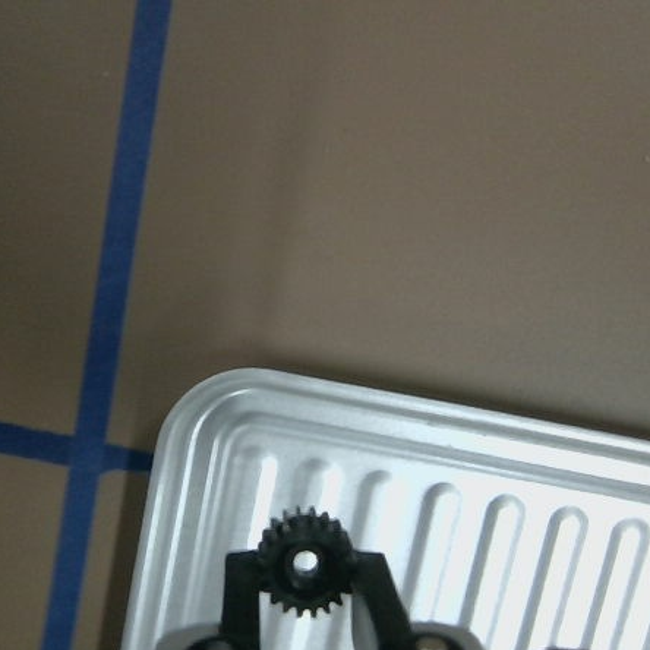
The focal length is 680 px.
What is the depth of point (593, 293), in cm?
20.1
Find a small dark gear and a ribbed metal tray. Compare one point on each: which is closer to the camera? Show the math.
Small dark gear: pixel (305, 549), depth ≈ 14.7 cm
Ribbed metal tray: pixel (536, 535), depth ≈ 20.7 cm
Compare the depths: 14.7 < 20.7
Closer: small dark gear
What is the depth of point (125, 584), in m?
0.213
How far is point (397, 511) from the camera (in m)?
0.206
